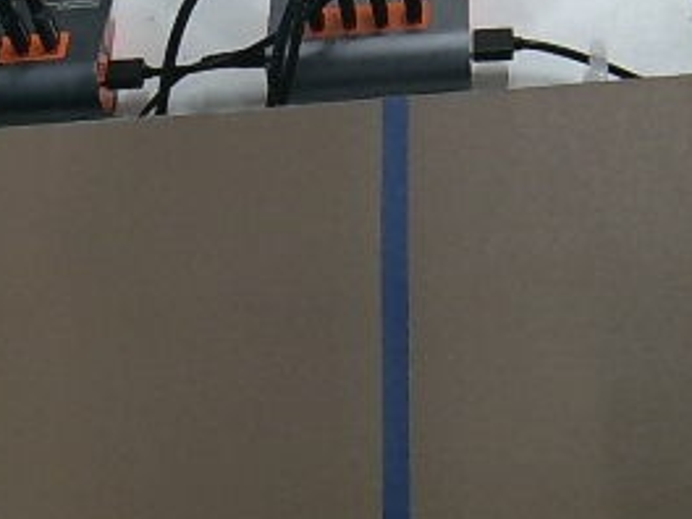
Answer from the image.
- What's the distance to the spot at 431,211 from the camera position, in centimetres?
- 45.7 cm
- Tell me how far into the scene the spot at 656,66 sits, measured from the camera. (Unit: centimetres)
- 57.3 cm
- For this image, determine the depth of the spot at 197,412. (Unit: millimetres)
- 445 mm
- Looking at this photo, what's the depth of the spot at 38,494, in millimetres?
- 443 mm
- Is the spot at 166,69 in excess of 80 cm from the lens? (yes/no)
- No
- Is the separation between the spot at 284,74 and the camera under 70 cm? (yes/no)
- Yes
